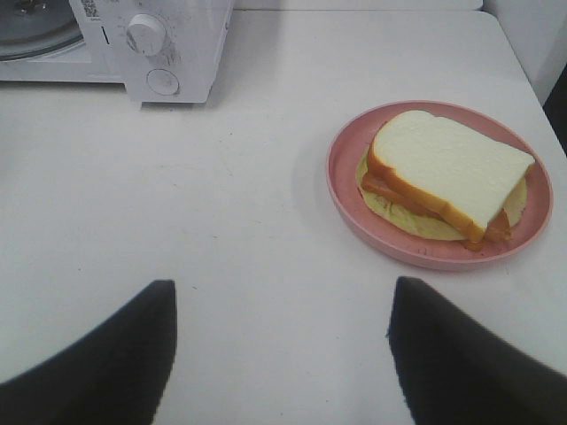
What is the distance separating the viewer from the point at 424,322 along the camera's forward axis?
0.323 ft

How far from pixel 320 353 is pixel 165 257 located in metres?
0.17

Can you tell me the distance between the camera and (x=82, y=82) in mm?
575

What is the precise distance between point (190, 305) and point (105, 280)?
82mm

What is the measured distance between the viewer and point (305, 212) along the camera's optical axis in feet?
1.44

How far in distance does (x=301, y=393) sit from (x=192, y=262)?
0.15 metres

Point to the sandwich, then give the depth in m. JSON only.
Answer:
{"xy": [448, 173], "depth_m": 0.390}

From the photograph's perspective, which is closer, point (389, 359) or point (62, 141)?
point (389, 359)

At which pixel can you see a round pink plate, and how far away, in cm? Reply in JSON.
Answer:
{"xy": [354, 207], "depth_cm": 42.3}

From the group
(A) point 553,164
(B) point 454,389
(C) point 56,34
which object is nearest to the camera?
(B) point 454,389

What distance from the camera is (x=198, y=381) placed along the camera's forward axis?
13.35 inches

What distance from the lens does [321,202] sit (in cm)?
44.7

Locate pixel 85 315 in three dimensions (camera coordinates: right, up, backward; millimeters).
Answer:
(-166, -100, -375)

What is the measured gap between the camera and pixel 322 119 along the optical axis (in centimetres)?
52.8

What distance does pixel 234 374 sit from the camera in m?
0.34

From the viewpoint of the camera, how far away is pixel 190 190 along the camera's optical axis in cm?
46.0

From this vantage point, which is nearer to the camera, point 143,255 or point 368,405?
point 368,405

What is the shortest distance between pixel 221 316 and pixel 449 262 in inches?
7.56

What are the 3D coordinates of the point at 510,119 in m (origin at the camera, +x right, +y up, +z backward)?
(0.265, 0.091, -0.522)
